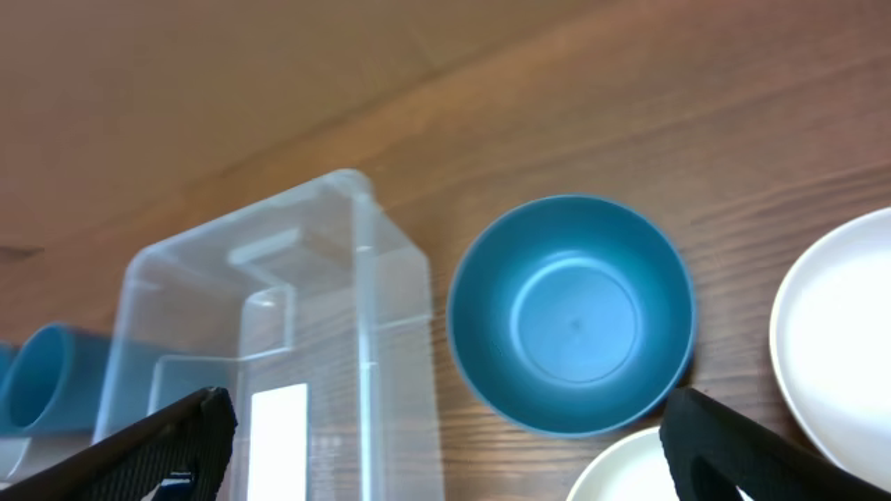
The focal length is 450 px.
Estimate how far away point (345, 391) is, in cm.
44.0
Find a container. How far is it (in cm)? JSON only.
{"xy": [273, 311], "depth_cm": 51.7}
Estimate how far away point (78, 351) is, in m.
0.39
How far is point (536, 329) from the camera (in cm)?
37.4
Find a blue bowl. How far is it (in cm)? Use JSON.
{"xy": [574, 299], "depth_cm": 36.7}
